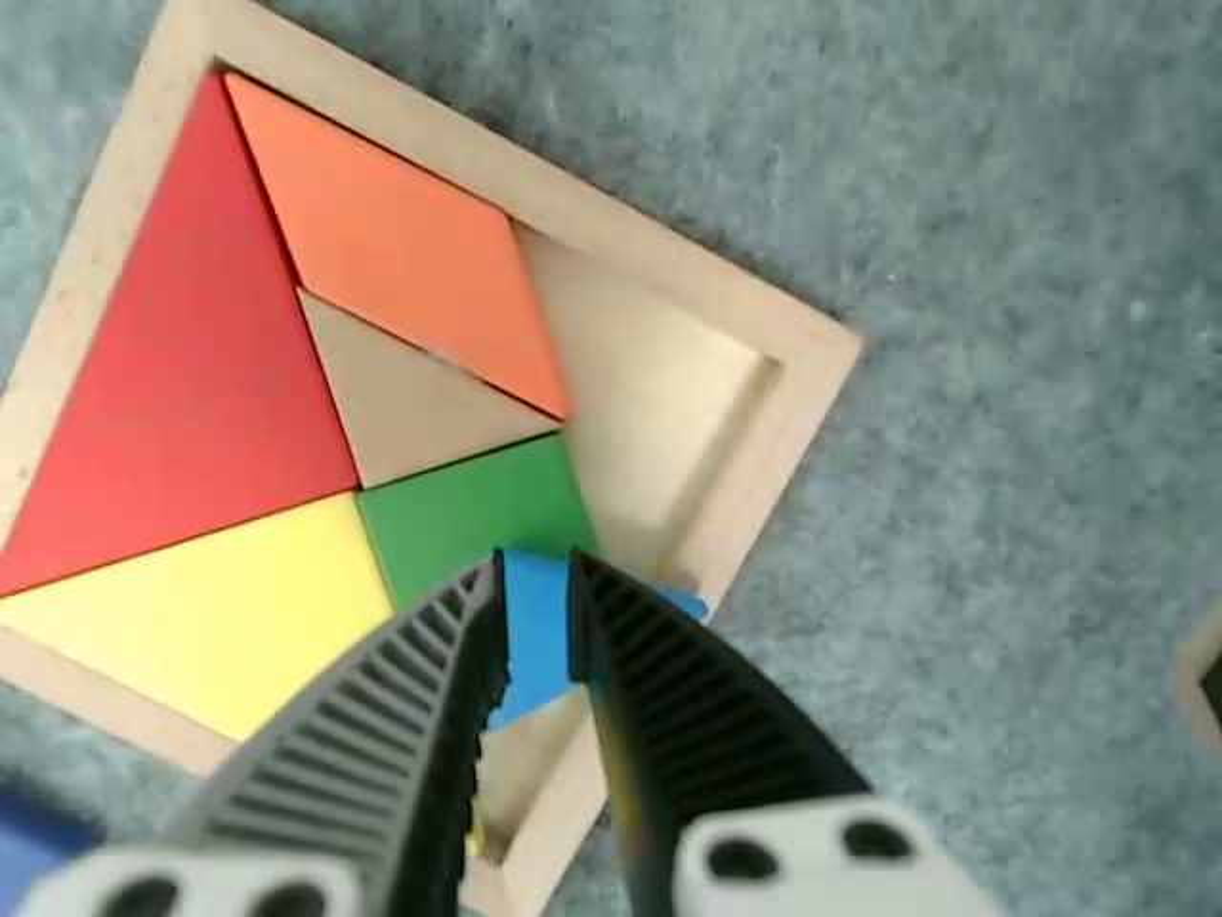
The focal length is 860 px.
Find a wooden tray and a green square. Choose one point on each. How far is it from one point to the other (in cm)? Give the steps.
Wooden tray: pixel (820, 362), depth ~ 13.6 cm
Green square: pixel (487, 512), depth ~ 14.1 cm
Offset across the image ~ 5.8 cm
Depth offset = 14.1 - 13.6 = 0.5 cm
Straight-line distance = sqrt(offset across the image**2 + depth offset**2) = sqrt(5.8**2 + 0.5**2) = 5.8 cm
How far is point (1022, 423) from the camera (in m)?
0.145
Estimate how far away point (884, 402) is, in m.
0.145
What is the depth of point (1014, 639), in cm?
15.1
